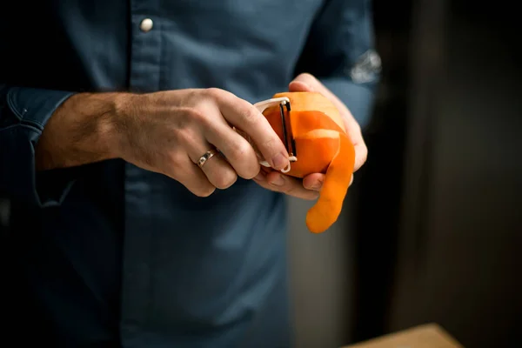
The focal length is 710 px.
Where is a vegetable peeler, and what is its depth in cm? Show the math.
Location: (284, 127)
Edge pixels: (275, 98), (289, 170)
Size in the image = sqrt((289 - 275)^2 + (170 - 98)^2) = 73 px
Actual size ≈ 6.8 cm
Depth = focal length * actual size / size in the image = 710 * 6.8 / 73 = 66.1 cm
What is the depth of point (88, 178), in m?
0.803
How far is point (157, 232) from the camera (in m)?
0.809
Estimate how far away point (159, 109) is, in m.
0.651
